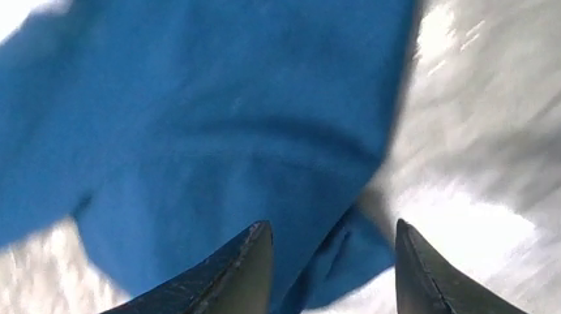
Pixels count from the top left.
Operator: Exercise: find the lateral displacement from the fingertips to the blue cloth located at (210, 93). Use a full sentence.
Robot: With respect to the gripper tips, the lateral displacement of the blue cloth located at (210, 93) is 5.4 cm left.
Operator: how far do the fingers have to go forward to get to the blue cloth located at (210, 93)
Use a full sentence.
Robot: The forward distance from the fingertips along the gripper's pointing direction to the blue cloth located at (210, 93) is 8.2 cm.
